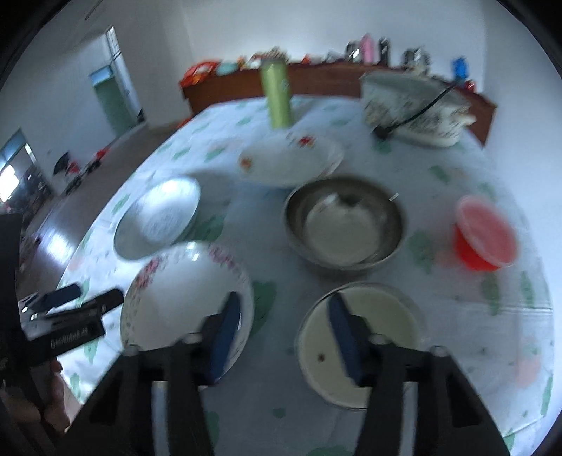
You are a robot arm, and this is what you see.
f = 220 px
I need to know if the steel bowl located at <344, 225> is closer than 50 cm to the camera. Yes
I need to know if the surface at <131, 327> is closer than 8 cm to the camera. No
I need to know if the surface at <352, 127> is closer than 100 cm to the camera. Yes
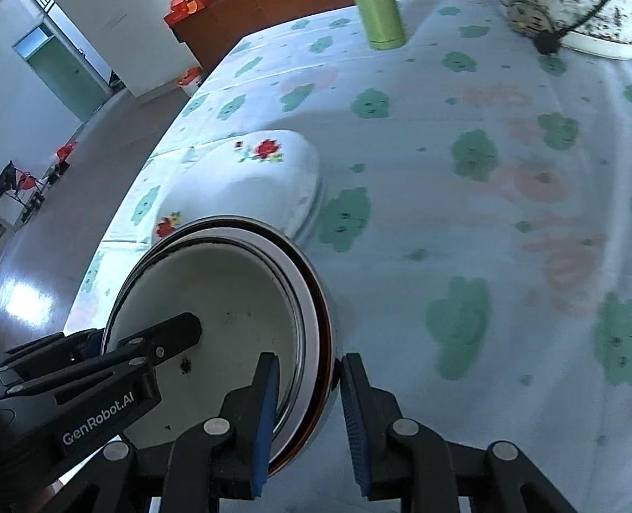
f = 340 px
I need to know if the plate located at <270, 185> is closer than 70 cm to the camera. Yes
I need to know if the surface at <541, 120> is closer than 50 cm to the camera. Yes
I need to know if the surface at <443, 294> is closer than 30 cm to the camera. Yes
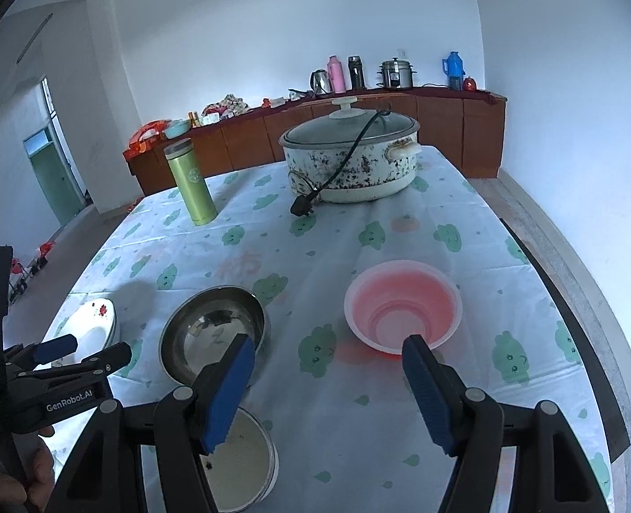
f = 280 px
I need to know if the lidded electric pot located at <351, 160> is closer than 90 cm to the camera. Yes
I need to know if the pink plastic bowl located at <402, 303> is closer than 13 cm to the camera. No
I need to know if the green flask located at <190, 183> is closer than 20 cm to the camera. No
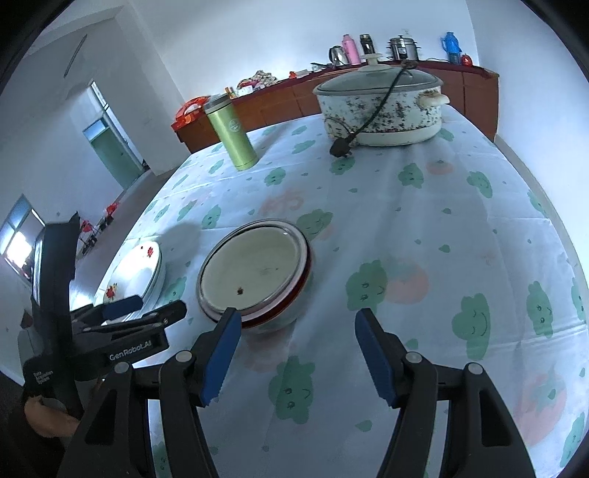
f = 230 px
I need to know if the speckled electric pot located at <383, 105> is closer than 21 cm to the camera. No
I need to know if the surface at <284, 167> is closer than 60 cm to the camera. Yes
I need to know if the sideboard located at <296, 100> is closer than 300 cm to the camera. Yes
